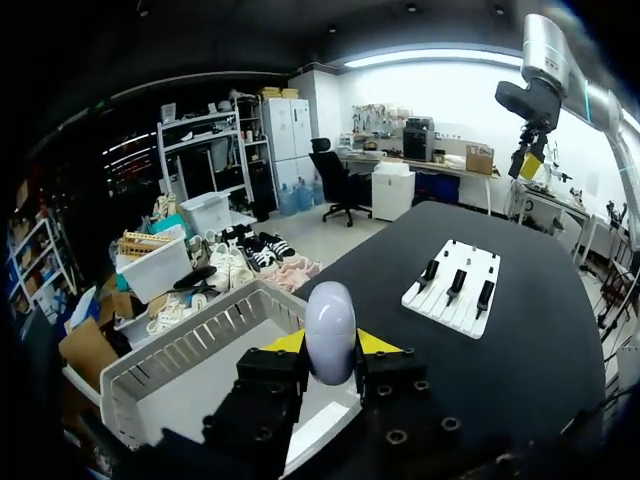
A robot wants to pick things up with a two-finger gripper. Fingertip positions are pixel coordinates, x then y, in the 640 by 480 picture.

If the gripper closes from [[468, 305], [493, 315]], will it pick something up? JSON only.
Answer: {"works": true}

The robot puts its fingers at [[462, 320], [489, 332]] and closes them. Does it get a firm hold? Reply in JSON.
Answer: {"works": false, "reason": "misses"}

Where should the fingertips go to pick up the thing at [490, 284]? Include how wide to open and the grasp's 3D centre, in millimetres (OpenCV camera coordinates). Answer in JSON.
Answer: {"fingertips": [[471, 301], [491, 309]], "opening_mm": 43, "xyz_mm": [261, 95, 301]}

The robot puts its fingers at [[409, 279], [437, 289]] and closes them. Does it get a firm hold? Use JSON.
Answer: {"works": true}

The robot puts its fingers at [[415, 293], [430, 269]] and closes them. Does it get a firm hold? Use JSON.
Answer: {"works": true}

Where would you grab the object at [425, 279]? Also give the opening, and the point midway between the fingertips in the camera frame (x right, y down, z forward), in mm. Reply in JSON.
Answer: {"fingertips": [[420, 269], [434, 285]], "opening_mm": 53, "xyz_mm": [180, 49, 381]}

